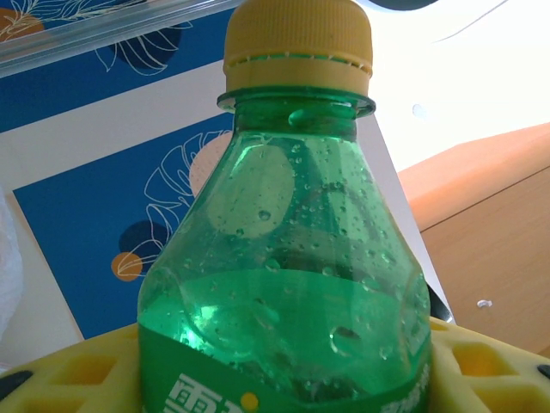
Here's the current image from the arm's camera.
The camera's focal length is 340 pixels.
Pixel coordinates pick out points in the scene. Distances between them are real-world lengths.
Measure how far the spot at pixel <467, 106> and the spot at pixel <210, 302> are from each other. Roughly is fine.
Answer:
Roughly 2.31 m in a straight line.
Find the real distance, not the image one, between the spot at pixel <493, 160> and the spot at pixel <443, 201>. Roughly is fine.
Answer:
Around 0.28 m.
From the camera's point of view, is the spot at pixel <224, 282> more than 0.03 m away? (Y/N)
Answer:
Y
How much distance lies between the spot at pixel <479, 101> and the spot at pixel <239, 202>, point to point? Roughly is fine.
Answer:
roughly 2.26 m
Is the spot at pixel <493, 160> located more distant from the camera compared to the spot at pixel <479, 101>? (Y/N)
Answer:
N
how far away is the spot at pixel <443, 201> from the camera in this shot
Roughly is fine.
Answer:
Looks like 1.11 m.
